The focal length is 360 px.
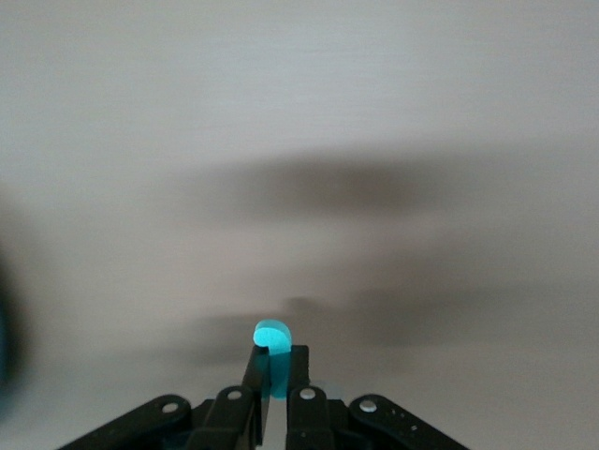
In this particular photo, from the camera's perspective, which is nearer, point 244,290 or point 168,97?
point 168,97

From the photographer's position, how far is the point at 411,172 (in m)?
0.169

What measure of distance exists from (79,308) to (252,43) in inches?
6.59

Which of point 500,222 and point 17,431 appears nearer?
point 500,222

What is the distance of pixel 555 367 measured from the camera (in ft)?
0.614

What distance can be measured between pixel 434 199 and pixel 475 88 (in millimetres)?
51

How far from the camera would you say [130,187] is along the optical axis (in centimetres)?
18.1

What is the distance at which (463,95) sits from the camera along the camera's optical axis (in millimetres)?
159

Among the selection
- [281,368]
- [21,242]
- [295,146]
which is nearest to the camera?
[281,368]

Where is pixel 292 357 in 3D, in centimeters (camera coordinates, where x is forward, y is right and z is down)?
(14.6, -0.4, 5.2)

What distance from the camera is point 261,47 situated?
0.161m

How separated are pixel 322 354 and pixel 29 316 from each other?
165 mm

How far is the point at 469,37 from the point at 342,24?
0.055 meters

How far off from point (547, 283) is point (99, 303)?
0.234m

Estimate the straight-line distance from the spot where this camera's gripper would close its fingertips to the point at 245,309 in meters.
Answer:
0.040

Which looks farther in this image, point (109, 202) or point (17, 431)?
point (17, 431)

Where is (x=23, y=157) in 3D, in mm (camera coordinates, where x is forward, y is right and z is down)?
(182, -141, -36)

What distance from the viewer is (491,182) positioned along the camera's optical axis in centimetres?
16.7

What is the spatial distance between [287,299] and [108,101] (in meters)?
0.131

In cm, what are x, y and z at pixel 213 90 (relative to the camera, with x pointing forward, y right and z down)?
(16.7, -4.1, -6.4)

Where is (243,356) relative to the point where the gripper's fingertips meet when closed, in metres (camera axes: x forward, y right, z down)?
(0.035, -0.022, 0.008)

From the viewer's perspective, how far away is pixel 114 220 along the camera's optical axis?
0.611 feet

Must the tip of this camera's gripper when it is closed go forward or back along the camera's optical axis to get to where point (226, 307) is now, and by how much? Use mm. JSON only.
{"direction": "forward", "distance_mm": 29}

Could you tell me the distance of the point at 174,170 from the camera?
0.583 feet

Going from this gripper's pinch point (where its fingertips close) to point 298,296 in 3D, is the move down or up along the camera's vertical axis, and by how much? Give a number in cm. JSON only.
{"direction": "up", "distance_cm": 2.7}

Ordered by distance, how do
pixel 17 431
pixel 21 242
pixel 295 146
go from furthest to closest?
pixel 17 431 → pixel 21 242 → pixel 295 146

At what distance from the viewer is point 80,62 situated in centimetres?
16.8
